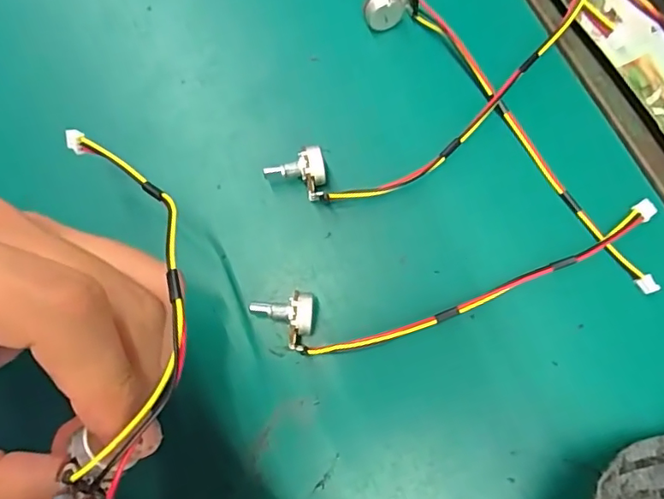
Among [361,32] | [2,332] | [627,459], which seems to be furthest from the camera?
[361,32]

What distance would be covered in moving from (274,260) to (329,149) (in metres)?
0.053

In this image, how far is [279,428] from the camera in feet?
0.673

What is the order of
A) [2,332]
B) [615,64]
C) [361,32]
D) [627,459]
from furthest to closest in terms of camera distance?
[361,32] > [615,64] > [627,459] > [2,332]

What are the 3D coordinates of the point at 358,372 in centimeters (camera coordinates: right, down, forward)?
(1.1, 4.9, 20.8)

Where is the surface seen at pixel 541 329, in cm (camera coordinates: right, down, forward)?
(8.3, 3.2, 20.8)

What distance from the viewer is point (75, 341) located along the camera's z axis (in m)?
0.119

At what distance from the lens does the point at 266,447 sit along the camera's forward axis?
204 millimetres

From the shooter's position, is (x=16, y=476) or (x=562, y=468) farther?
(x=562, y=468)

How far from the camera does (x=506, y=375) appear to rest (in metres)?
0.206

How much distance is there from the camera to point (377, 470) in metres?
0.201

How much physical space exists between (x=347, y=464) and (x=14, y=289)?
0.136 m

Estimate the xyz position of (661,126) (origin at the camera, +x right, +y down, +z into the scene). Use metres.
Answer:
(0.133, -0.050, 0.208)

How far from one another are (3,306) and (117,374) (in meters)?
0.029

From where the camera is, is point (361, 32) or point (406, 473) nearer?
point (406, 473)

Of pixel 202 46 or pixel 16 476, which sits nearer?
pixel 16 476

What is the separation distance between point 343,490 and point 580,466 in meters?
0.090

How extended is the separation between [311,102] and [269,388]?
0.123 metres

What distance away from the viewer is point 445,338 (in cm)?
20.8

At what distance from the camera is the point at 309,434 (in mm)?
205

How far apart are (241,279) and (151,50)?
0.370 ft

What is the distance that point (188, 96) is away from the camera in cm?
23.1

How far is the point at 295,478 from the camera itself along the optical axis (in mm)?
201
